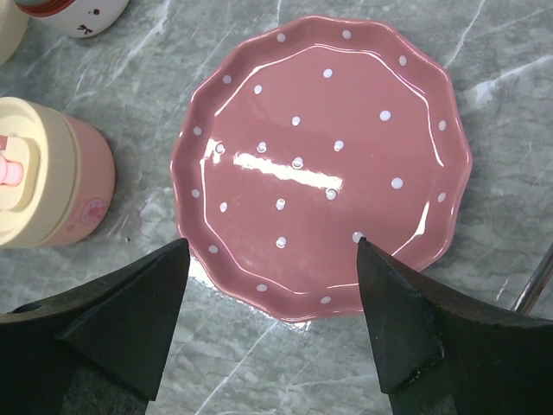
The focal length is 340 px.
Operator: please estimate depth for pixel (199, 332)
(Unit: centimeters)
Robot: Around 25.5 centimeters.
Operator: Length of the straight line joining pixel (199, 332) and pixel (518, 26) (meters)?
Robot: Around 0.293 meters.
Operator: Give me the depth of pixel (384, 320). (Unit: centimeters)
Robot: Around 10.6 centimeters.
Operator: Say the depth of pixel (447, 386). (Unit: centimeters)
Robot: Around 6.7 centimeters.
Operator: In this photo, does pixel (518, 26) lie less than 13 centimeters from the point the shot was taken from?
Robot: Nope.
